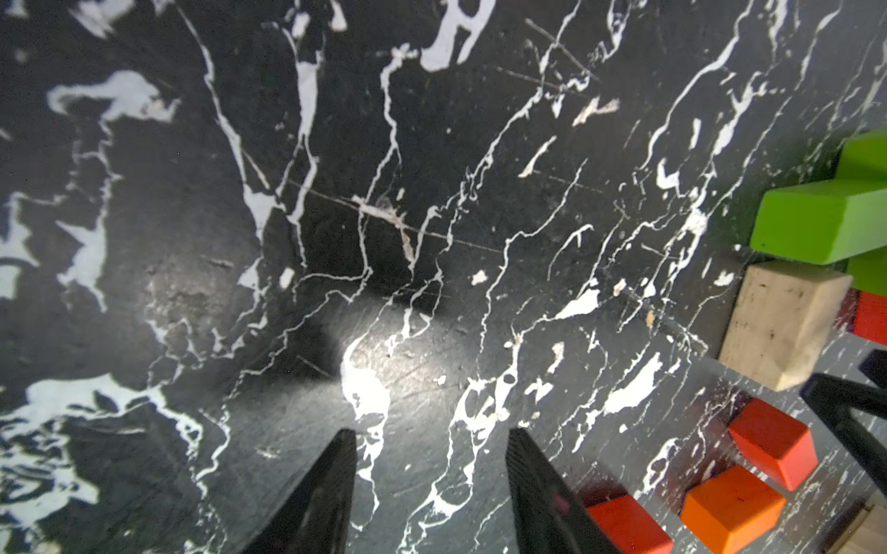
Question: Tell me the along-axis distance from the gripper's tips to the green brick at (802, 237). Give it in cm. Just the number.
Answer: 7.6

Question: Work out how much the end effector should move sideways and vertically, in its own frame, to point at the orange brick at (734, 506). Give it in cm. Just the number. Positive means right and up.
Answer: 21.4, -15.1

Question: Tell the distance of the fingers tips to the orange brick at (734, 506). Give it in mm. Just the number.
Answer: 270

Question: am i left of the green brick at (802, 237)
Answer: Yes.

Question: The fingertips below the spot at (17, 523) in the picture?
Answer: No.

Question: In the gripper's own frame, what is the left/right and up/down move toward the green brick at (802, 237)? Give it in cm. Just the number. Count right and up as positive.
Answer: 17.5, 3.5

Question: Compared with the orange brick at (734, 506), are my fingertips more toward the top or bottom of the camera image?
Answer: Top.

